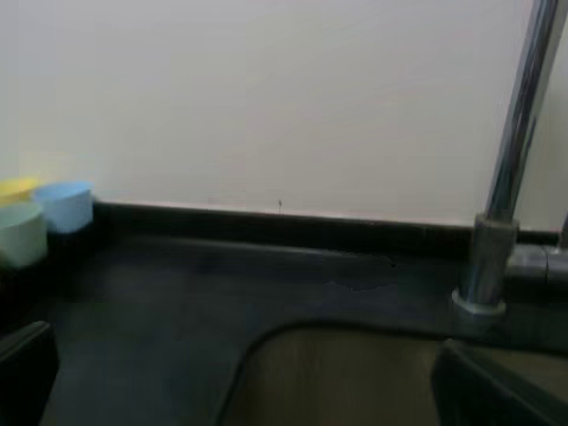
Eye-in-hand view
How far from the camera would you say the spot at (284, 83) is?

I'd say 46.3 cm.

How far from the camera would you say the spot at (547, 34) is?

I'd say 32.7 cm.

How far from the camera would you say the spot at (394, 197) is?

I'd say 49.5 cm.

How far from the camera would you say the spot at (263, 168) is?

I'd say 50.4 cm.

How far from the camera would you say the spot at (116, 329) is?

I'd say 36.7 cm.

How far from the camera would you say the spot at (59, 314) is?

I'd say 38.5 cm.

